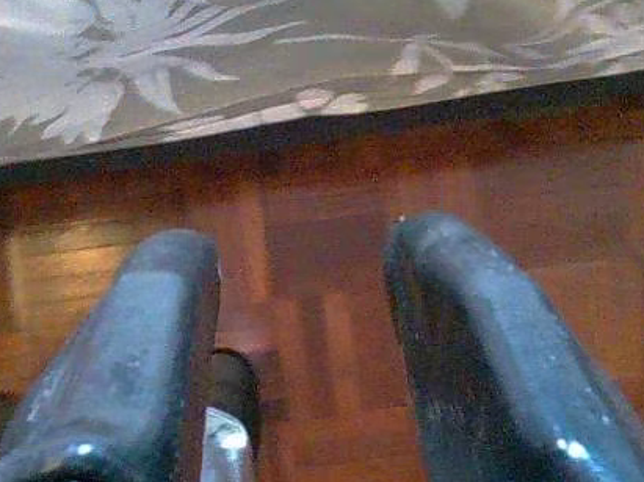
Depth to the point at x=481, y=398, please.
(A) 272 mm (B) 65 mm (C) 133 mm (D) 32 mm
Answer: B
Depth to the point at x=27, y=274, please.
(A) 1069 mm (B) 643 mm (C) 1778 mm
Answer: B
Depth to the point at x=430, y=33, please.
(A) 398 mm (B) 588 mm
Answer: A
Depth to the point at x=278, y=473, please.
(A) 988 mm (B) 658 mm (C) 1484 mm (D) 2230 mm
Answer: B
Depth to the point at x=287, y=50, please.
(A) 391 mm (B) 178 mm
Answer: A
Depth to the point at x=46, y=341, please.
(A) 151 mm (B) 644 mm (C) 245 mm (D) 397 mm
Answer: B
